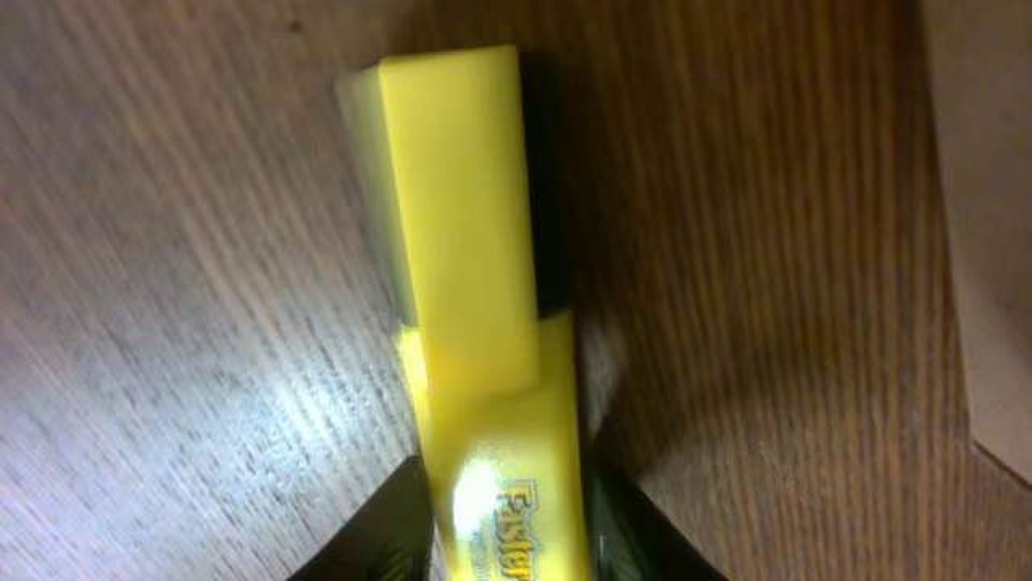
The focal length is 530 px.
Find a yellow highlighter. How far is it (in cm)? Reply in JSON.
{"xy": [486, 338], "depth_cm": 6.9}
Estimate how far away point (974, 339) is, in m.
0.080
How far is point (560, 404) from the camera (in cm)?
7.4
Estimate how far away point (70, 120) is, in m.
0.076
